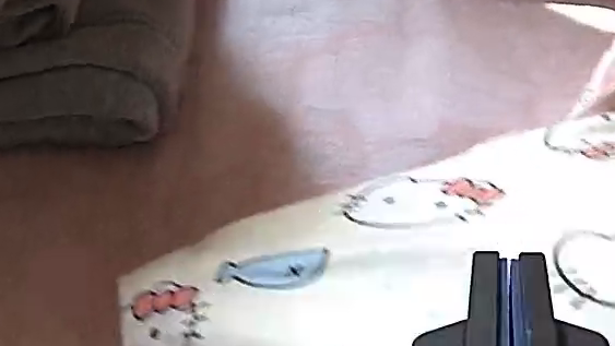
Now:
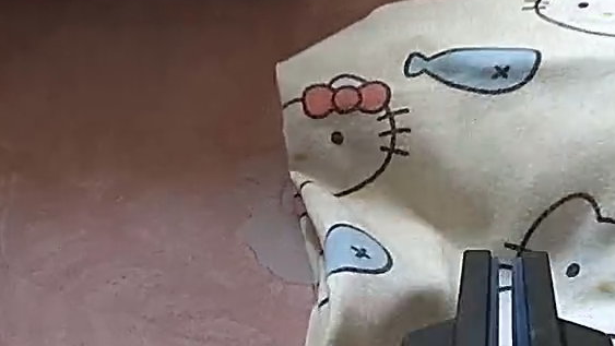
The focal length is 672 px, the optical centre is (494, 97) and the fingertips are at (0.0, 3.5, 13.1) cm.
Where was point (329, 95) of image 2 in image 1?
[153, 301]
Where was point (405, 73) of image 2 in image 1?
[216, 279]
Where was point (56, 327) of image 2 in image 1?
out of view
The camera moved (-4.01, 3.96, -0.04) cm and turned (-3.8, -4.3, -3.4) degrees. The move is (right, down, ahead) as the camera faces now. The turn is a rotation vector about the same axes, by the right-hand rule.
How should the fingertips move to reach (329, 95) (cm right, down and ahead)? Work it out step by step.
Same point in image 1: (153, 301)
Lens distortion: too large to triangulate
Depth by eye ~ 15.1 cm
Right of the camera = (x - centre x) * depth / focal length = (329 - 494) * 15.1 / 672 = -3.7 cm
Down from the camera = (y - centre y) * depth / focal length = (95 - 97) * 15.1 / 672 = 0.0 cm
Offset = (right, down, depth) - fingertips = (-3.7, 0.0, 15.1) - (0.0, 3.5, 13.1) = (-3.7, -3.5, 2.0) cm
Between the fingers? no
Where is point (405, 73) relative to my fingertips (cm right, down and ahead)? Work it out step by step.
Same point in image 1: (216, 279)
Lens distortion: too large to triangulate
Depth by eye ~ 15.4 cm
Right of the camera = (x - centre x) * depth / focal length = (405 - 494) * 15.4 / 672 = -2.0 cm
Down from the camera = (y - centre y) * depth / focal length = (73 - 97) * 15.4 / 672 = -0.6 cm
Offset = (right, down, depth) - fingertips = (-2.0, -0.6, 15.4) - (0.0, 3.5, 13.1) = (-2.0, -4.1, 2.3) cm
Between the fingers? no
